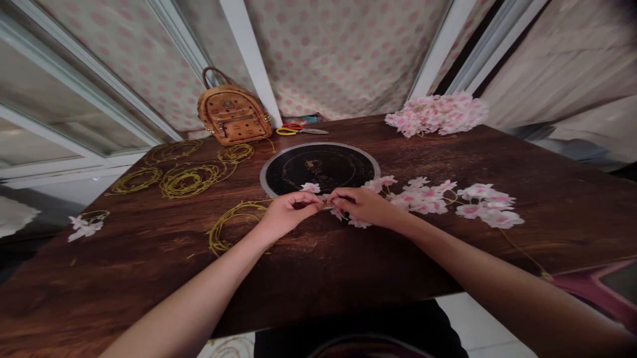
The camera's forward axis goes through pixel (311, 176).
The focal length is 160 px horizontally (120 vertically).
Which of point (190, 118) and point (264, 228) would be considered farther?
point (190, 118)

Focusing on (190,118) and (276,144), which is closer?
(276,144)

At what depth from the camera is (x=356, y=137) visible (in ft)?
1.73

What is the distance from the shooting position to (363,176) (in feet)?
1.27

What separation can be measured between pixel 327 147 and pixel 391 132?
234 mm

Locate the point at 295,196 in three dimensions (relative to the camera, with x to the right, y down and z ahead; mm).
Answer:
(-28, 48, 280)

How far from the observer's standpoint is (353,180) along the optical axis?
37.9cm

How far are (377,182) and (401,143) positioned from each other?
0.25 m

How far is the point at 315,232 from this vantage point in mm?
290

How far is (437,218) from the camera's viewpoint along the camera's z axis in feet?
0.94

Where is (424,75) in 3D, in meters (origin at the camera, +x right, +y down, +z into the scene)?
(0.421, -0.502, 0.576)

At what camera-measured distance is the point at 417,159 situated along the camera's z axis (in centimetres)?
41.6

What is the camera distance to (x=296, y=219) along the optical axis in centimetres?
25.0

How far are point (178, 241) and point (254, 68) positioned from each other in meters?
0.62

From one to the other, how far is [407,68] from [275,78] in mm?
509

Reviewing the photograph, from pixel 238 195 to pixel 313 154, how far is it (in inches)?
10.00

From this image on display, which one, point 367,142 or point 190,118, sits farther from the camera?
point 190,118

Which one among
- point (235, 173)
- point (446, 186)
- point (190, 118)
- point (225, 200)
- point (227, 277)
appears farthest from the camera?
point (190, 118)

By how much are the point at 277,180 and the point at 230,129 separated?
0.941 ft

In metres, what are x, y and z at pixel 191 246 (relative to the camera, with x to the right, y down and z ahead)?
(-0.226, 0.176, 0.294)

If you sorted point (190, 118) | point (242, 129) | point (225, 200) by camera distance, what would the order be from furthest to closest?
point (190, 118), point (242, 129), point (225, 200)

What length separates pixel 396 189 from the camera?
1.186 ft

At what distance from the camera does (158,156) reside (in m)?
0.55
